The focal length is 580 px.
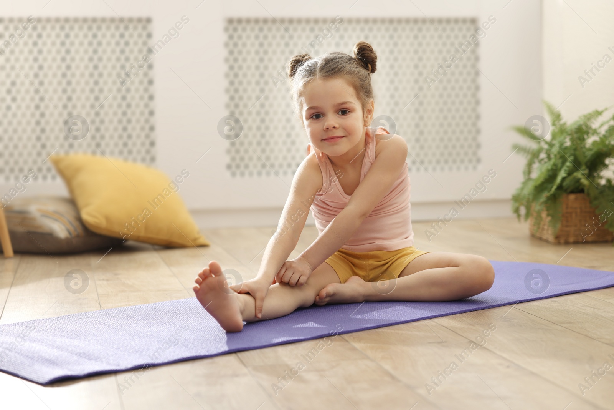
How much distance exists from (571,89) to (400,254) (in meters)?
1.61

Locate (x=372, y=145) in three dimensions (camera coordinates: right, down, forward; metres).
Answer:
(0.14, -0.13, 1.26)

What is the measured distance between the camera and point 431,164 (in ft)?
8.86

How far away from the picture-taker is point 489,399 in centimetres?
70

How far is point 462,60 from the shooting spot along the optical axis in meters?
2.69

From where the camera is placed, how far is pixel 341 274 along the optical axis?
1225mm

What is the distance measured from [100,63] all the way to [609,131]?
77.8 inches

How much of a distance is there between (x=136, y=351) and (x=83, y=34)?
1891 mm

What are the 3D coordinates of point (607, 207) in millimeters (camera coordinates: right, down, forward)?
(990, 8, 1900)

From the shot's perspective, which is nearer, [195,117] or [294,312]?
[294,312]

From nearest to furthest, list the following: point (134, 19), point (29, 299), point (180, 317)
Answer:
1. point (180, 317)
2. point (29, 299)
3. point (134, 19)

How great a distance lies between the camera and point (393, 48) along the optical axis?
104 inches

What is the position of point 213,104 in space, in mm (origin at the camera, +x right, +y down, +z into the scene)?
(-406, -435, 2492)

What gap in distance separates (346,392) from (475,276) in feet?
1.71

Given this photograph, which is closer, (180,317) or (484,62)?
(180,317)

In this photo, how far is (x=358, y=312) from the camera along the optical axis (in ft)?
3.64

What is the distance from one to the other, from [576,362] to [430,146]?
1953 millimetres

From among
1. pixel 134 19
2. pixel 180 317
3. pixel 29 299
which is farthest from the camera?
pixel 134 19

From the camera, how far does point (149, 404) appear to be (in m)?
0.72

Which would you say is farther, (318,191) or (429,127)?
(429,127)

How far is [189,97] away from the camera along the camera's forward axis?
2.46 metres

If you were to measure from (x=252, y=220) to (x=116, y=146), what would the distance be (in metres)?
0.66

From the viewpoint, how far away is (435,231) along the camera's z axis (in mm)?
2334
